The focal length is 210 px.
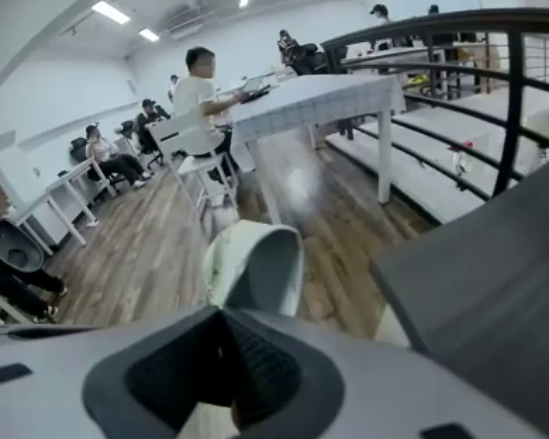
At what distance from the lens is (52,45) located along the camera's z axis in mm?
1653

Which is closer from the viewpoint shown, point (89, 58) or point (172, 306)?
point (172, 306)

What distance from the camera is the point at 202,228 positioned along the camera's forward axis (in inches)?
62.31

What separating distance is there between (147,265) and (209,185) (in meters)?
1.027

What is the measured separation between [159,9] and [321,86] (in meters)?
5.160

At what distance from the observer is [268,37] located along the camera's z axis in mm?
4387

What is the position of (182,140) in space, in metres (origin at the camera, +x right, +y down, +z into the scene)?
(-0.605, -0.536, 1.269)

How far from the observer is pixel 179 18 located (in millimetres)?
3642

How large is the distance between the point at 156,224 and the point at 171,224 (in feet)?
0.613

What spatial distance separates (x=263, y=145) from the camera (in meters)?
2.609

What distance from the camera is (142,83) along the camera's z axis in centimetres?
432.2

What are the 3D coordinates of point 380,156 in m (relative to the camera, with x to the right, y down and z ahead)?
(0.616, -0.341, 1.174)

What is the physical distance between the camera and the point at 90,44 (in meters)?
2.461

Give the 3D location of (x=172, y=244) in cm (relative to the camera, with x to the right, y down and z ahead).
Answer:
(-76.8, 20.2, 149.6)

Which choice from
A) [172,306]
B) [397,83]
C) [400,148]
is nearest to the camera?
[397,83]

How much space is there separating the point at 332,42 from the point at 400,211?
1328 millimetres

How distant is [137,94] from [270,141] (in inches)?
189.75

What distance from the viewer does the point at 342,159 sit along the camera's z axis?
1.883 meters

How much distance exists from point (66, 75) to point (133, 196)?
2764 millimetres

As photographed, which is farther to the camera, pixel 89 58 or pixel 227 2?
pixel 227 2

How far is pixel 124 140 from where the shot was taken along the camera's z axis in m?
3.068

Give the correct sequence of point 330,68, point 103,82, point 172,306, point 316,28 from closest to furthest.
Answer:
point 172,306 → point 330,68 → point 103,82 → point 316,28

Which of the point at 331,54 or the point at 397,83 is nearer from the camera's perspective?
the point at 397,83
